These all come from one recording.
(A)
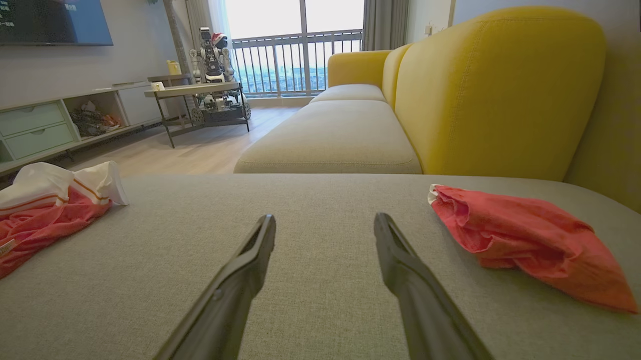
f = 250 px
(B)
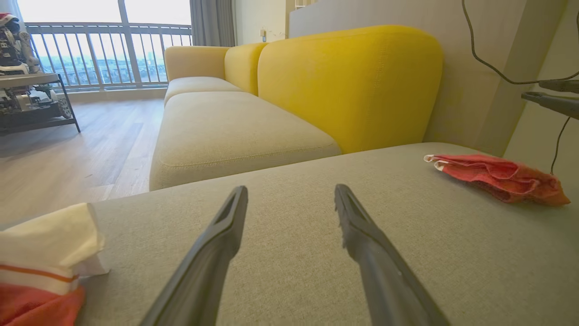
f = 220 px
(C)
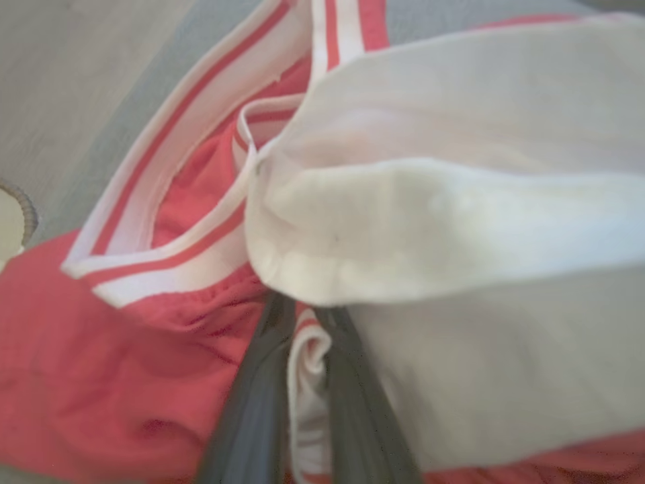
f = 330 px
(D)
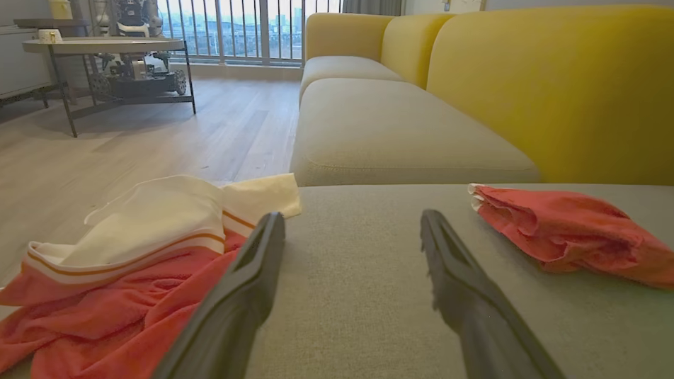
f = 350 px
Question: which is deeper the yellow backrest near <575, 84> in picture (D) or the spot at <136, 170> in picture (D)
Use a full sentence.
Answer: Of the pair the yellow backrest near <575, 84> in picture (D) and the spot at <136, 170> in picture (D), the one farther out is the spot at <136, 170> in picture (D).

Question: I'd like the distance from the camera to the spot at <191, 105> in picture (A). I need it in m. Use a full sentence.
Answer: The photo places the spot at <191, 105> in picture (A) at a depth of 2.98m.

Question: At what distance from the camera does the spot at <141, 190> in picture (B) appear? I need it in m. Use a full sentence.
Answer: The camera is separated from the spot at <141, 190> in picture (B) by 1.04m.

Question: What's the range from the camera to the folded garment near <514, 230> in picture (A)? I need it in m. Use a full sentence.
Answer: From the lens, the folded garment near <514, 230> in picture (A) is about 0.22m away.

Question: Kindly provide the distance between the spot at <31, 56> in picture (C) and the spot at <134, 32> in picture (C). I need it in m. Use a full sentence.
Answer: The distance separating the spot at <31, 56> in picture (C) and the spot at <134, 32> in picture (C) is roughly 0.19m.

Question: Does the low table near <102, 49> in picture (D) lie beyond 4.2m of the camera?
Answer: no

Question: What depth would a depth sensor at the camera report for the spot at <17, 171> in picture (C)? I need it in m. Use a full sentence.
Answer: The depth of the spot at <17, 171> in picture (C) is 0.49m.

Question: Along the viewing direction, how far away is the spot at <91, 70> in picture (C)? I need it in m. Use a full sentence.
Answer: The camera sees the spot at <91, 70> in picture (C) at a depth of 0.57m.

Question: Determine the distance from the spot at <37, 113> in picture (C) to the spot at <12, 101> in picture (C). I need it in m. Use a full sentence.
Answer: The real-world distance between the spot at <37, 113> in picture (C) and the spot at <12, 101> in picture (C) is approximately 0.05m.

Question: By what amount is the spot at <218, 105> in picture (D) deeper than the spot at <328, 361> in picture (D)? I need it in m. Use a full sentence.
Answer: Taking the spot at <328, 361> in picture (D) as the reference, the spot at <218, 105> in picture (D) is farther away by 2.35m.

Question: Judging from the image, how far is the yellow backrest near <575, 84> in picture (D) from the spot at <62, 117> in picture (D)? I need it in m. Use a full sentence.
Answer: As the crow flies, the yellow backrest near <575, 84> in picture (D) to the spot at <62, 117> in picture (D) is 2.69m.

